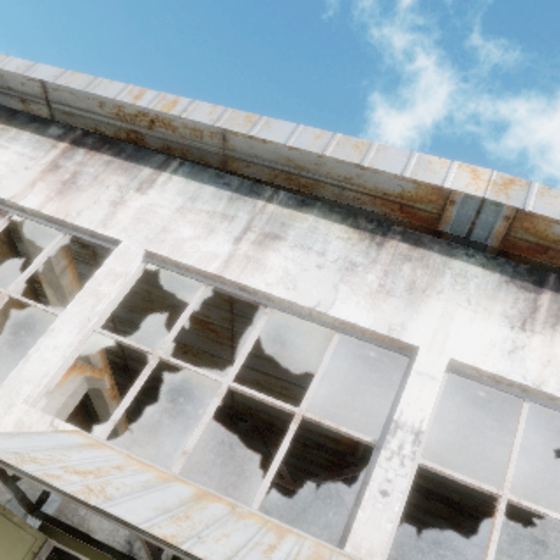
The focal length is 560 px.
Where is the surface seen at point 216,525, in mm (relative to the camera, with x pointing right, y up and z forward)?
(-501, -1945, 4165)

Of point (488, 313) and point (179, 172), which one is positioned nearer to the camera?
point (488, 313)

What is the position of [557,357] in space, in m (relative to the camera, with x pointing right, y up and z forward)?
(3.18, -0.94, 6.71)

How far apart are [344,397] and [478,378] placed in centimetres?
538

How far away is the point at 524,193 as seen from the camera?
767cm

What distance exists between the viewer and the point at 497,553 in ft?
44.5

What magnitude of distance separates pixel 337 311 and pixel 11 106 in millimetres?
6679

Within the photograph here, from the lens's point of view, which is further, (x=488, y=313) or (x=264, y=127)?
(x=264, y=127)

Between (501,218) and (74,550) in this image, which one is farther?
(501,218)

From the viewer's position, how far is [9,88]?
30.8 feet

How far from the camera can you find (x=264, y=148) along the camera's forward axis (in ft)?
27.3

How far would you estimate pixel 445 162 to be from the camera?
805cm

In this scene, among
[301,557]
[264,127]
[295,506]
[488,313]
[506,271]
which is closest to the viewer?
[301,557]

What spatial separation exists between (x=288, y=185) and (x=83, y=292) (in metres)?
3.39

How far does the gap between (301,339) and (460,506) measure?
5782 mm

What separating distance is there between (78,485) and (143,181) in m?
5.54

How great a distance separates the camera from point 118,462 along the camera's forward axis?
193 inches

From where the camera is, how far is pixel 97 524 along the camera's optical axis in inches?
196

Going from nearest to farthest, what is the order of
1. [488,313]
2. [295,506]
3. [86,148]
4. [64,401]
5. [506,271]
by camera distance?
[488,313] → [506,271] → [86,148] → [64,401] → [295,506]

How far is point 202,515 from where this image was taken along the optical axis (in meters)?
4.30

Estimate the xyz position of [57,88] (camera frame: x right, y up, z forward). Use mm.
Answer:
(-3463, 2873, 9026)

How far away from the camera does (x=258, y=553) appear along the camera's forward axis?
3.89 meters

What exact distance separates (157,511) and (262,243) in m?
4.45
